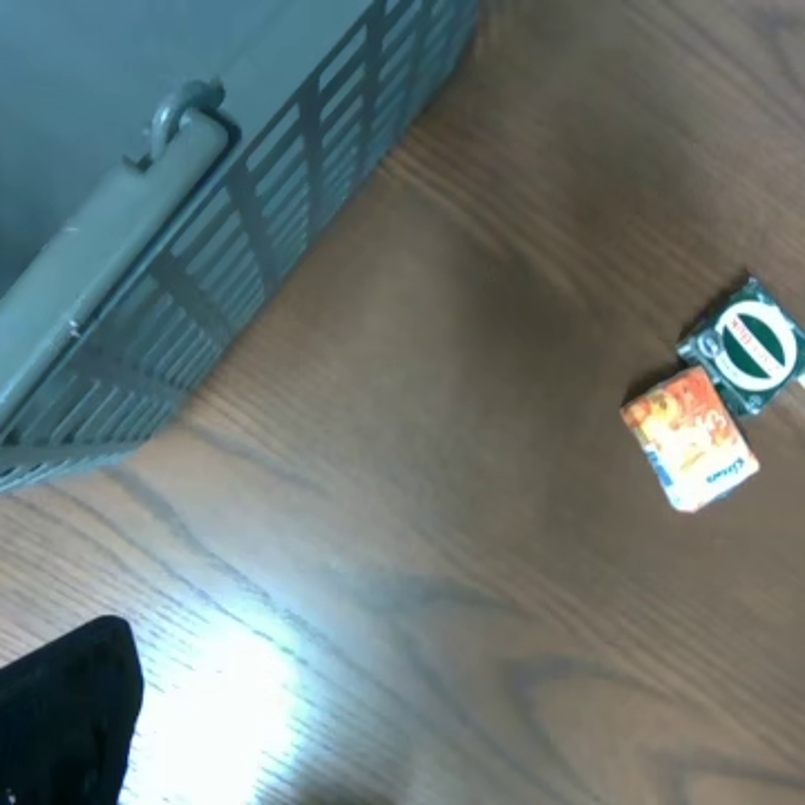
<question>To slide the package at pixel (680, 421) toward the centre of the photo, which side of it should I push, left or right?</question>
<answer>right</answer>
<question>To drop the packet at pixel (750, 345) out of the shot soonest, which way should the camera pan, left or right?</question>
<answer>left</answer>
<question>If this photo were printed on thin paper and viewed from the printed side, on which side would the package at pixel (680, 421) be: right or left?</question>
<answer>right</answer>
